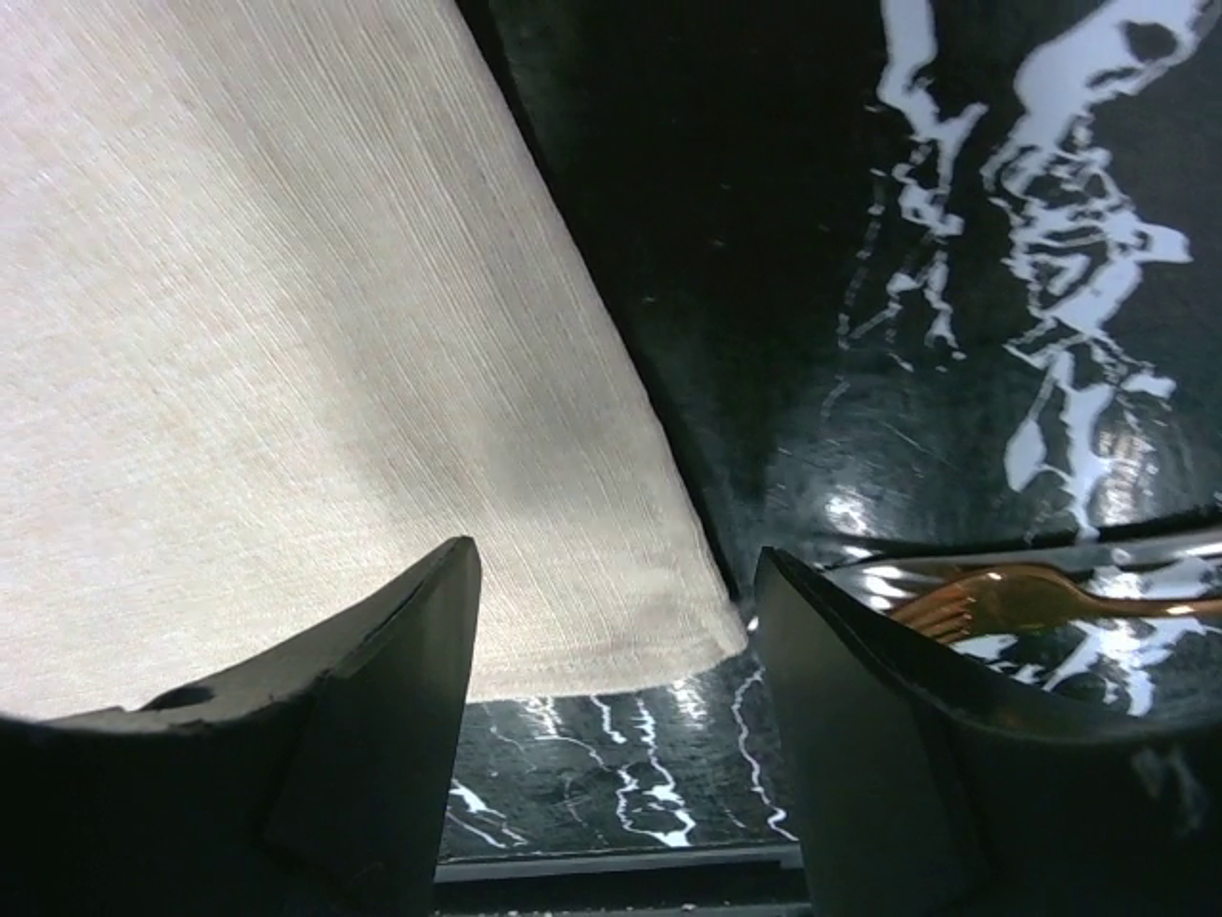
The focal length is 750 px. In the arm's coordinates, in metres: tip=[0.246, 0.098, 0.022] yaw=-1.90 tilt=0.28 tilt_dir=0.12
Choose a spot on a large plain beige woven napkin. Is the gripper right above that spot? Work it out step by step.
Large plain beige woven napkin: pixel (312, 344)
Spot straight below the gripper: (618, 518)
Gap right in the image ≈ -0.058 m
Gap up in the image ≈ 0.039 m
Image right, in the arm's axes = (cos(yaw), sin(yaw)) = (cos(-1.90), sin(-1.90)) = (-0.323, -0.946)
Image up, in the arm's axes = (-sin(yaw), cos(yaw)) = (0.946, -0.323)
Move = gap right × image right + gap up × image up = -0.058 × (-0.323, -0.946) + 0.039 × (0.946, -0.323) = (0.056, 0.042) m
New position = tip + move = (0.246, 0.098) + (0.056, 0.042) = (0.302, 0.140) m
Distance to move = √(0.056² + 0.042²) = 0.070 m
Lined up (within 0.02 m)? 0.070 ≥ 0.02, so no
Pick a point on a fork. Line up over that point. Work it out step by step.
Fork: pixel (1012, 597)
Spot straight below the gripper: (618, 518)
Gap right in the image ≈ 0.085 m
Gap up in the image ≈ -0.014 m
Image right, in the arm's axes = (cos(yaw), sin(yaw)) = (cos(-1.90), sin(-1.90)) = (-0.323, -0.946)
Image up, in the arm's axes = (-sin(yaw), cos(yaw)) = (0.946, -0.323)
Move = gap right × image right + gap up × image up = 0.085 × (-0.323, -0.946) + (-0.014) × (0.946, -0.323) = (-0.041, -0.076) m
New position = tip + move = (0.246, 0.098) + (-0.041, -0.076) = (0.205, 0.022) m
Distance to move = √((-0.041)² + (-0.076)²) = 0.086 m
Already lined up (within 0.02 m)? 0.086 ≥ 0.02, so no
